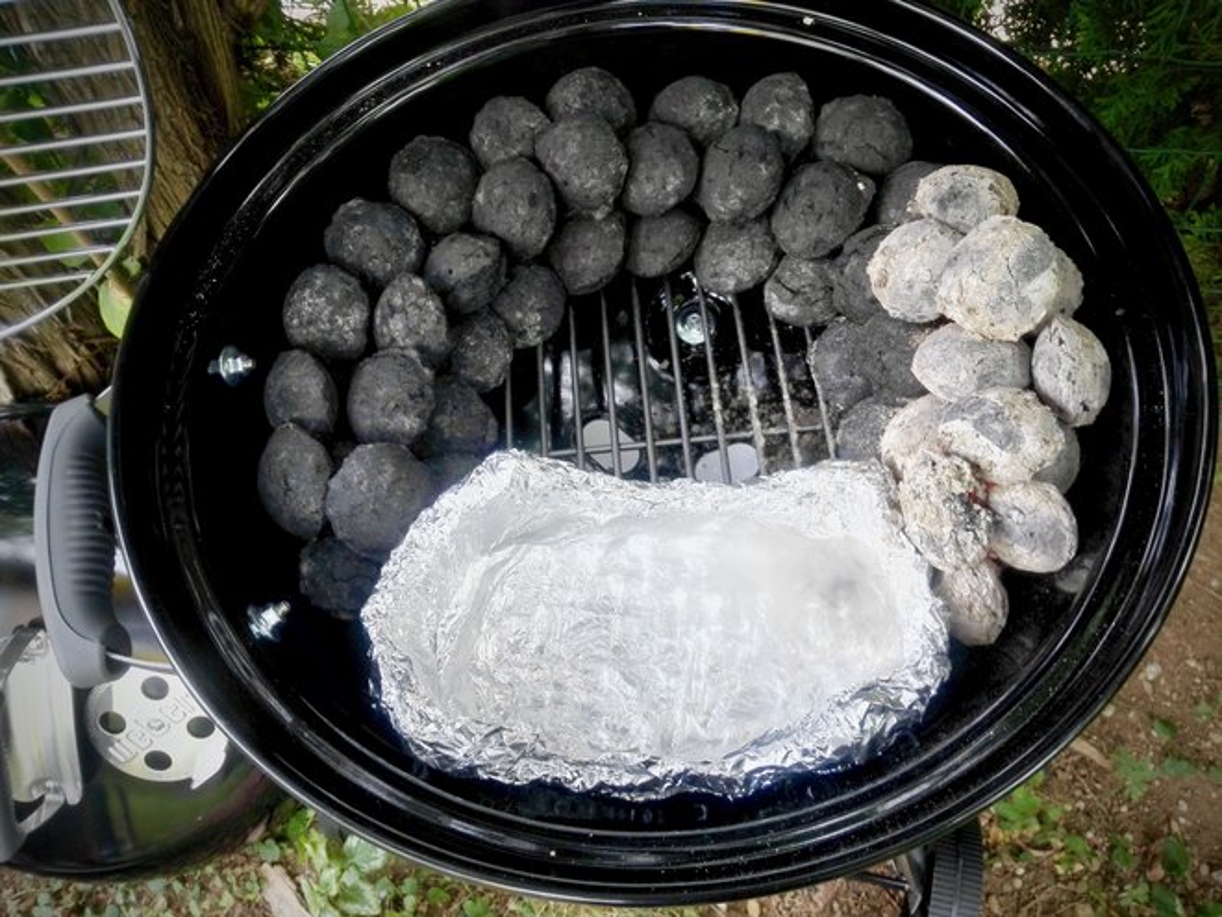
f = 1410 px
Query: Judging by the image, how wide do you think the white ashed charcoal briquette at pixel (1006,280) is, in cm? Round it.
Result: The white ashed charcoal briquette at pixel (1006,280): about 6 centimeters.
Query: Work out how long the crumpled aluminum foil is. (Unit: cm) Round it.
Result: Around 30 centimeters long.
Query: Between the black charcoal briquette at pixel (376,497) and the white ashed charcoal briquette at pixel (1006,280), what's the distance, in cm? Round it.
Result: About 35 centimeters.
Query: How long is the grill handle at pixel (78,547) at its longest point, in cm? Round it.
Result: It measures roughly 15 centimeters.
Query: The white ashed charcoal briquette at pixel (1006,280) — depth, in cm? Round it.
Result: Estimated at 72 centimeters.
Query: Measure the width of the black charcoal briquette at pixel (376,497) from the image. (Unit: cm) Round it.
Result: 6 centimeters, roughly.
